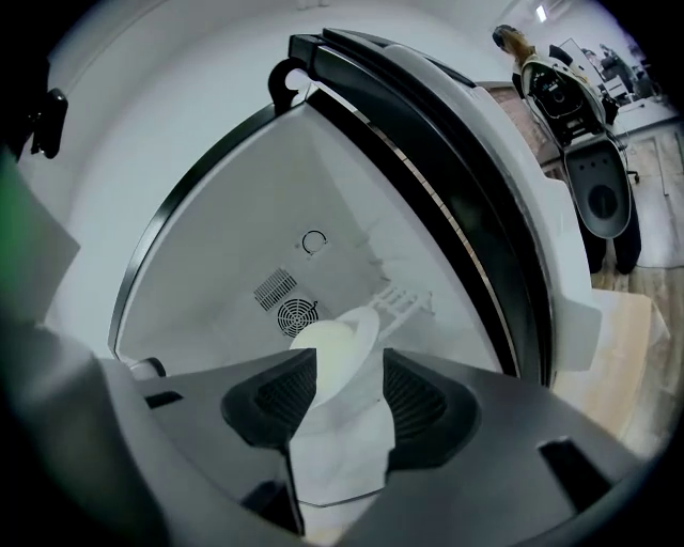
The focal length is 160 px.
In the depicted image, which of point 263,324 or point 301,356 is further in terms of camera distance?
point 263,324

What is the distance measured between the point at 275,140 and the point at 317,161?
39 mm

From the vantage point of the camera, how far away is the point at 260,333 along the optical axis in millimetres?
297

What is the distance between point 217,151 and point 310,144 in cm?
7.2

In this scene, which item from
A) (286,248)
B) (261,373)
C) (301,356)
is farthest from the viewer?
(286,248)

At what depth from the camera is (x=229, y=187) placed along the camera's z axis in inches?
4.32

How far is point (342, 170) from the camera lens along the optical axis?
0.110m

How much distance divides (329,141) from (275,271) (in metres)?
0.248

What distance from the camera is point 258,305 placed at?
29.3 cm

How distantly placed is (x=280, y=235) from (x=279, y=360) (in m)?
0.255

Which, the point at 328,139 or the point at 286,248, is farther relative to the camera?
the point at 286,248

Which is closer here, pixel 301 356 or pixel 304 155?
pixel 301 356

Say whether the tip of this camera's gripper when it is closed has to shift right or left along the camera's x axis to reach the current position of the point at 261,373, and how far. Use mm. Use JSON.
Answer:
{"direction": "left", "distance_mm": 28}

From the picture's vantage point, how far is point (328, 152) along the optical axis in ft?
0.335

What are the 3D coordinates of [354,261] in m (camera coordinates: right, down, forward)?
(0.020, -0.021, 0.296)

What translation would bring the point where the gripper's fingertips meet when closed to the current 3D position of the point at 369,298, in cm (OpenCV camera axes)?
(5.6, -0.3, 19.6)

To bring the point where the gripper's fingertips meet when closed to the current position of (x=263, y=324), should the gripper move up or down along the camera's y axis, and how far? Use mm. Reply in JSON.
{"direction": "down", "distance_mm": 51}

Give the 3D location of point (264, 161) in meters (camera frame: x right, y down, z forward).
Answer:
(-0.066, -0.093, 0.111)

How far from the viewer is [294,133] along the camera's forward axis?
0.099 meters

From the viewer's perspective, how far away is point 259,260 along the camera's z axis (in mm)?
287

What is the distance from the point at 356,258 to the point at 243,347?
12.03 inches

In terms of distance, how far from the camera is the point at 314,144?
0.344 feet

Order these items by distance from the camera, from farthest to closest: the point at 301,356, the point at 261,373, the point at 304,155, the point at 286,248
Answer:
1. the point at 286,248
2. the point at 304,155
3. the point at 301,356
4. the point at 261,373

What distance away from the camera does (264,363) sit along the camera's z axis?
6.6 centimetres

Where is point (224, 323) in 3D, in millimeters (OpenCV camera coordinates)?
(-252, 108, 289)

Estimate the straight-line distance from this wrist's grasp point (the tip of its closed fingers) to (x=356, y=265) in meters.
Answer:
0.204

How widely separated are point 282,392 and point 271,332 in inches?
10.71
